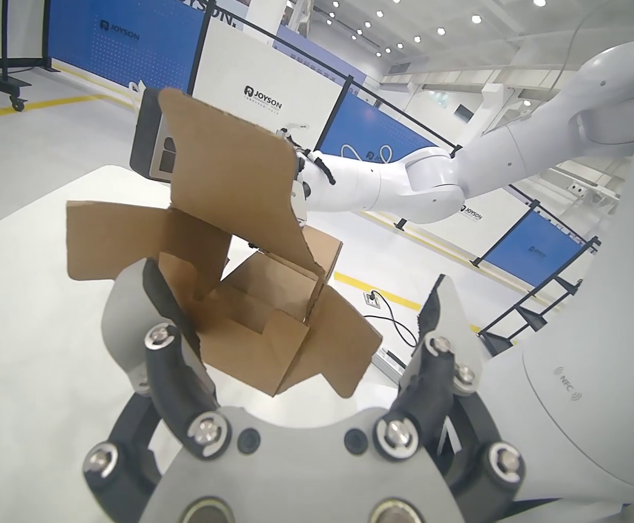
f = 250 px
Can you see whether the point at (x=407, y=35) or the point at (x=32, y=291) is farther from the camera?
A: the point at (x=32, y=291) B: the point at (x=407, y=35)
B
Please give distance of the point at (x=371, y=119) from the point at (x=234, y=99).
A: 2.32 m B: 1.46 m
B
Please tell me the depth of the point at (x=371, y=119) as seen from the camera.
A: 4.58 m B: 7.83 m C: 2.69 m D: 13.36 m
C
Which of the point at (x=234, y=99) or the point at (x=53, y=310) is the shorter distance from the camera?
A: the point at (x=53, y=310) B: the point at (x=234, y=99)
A
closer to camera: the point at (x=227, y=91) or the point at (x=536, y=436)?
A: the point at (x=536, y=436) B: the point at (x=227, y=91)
A
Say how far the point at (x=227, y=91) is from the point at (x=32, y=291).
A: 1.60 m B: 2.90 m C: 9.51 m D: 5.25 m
B
